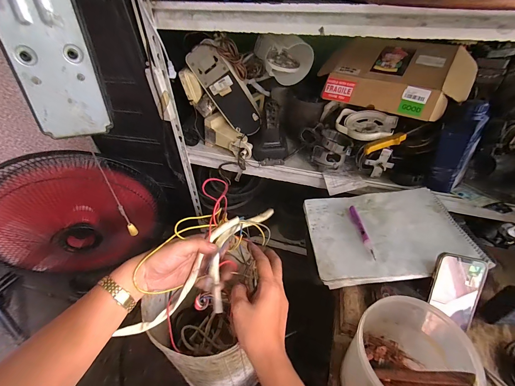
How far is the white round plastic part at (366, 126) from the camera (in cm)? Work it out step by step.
Edges: (335, 121), (396, 127)
True span ≈ 16.7 cm
Span in the image = √((396 - 335)² + (127 - 121)²) = 61 px
Focal length ≈ 260 px
Distance from the camera = focal length · true span / span in the image = 260 · 16.7 / 61 = 71.2 cm
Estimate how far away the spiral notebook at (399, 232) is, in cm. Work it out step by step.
Edges: (316, 269), (481, 249)
True span ≈ 36.2 cm
Span in the image = √((481 - 316)² + (269 - 249)²) = 166 px
Distance from the camera = focal length · true span / span in the image = 260 · 36.2 / 166 = 56.7 cm
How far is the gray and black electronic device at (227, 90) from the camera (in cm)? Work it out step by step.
Edges: (195, 46), (256, 132)
True span ≈ 29.5 cm
Span in the image = √((256 - 195)² + (132 - 46)²) = 105 px
Distance from the camera = focal length · true span / span in the image = 260 · 29.5 / 105 = 73.0 cm
